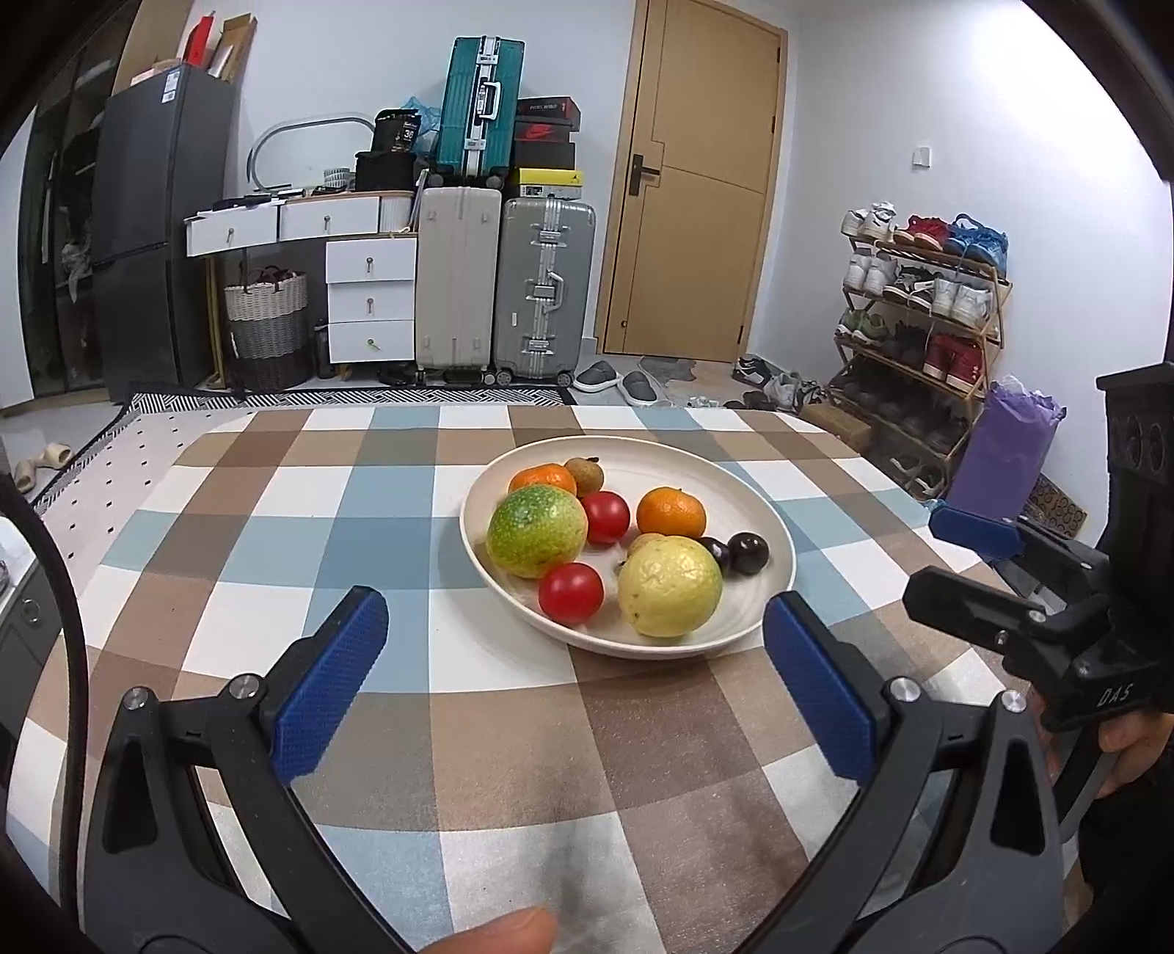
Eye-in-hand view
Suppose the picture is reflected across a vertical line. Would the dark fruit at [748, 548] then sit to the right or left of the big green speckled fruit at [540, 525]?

left

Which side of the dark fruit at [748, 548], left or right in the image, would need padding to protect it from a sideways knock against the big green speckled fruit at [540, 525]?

left

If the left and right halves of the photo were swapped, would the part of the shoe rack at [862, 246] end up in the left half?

yes

